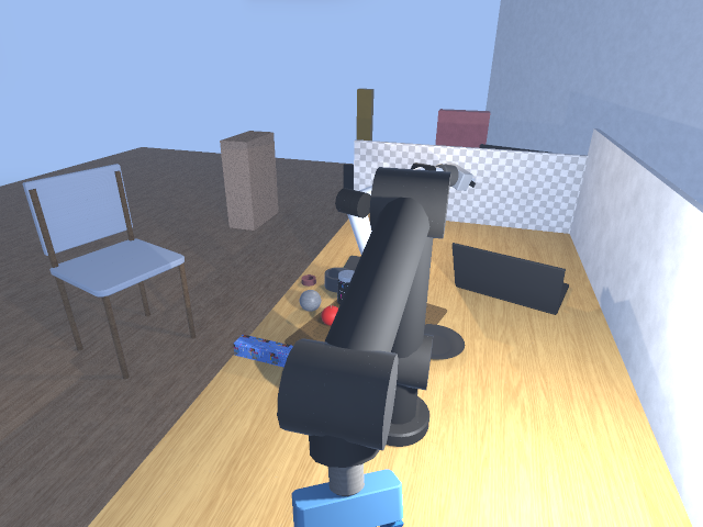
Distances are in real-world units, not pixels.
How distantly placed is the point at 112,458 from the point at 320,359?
61.09 inches

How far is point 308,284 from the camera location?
153.3 cm

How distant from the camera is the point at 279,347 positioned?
1.157 m

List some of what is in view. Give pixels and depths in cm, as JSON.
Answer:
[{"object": "laptop", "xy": [510, 278], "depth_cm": 137.4}, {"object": "box", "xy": [261, 350], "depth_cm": 114.6}, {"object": "ball", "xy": [310, 300], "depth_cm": 135.0}]

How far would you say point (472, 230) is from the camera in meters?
2.035

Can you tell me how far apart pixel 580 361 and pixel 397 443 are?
1.928 ft

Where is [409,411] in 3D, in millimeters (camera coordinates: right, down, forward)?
(119, 304, 924)

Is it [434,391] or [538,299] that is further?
[538,299]

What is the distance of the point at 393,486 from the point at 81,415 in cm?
177.8

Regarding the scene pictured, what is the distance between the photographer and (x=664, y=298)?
100.2cm

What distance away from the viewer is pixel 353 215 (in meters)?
1.027

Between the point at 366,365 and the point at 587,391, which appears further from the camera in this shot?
the point at 587,391

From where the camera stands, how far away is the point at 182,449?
0.909m

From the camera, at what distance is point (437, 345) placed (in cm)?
123.0

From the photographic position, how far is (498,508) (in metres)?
0.801

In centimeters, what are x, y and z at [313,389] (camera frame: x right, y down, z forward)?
(-4.1, 13.6, 48.4)

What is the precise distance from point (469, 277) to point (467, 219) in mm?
707

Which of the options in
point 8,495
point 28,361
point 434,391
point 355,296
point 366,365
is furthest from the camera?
point 28,361
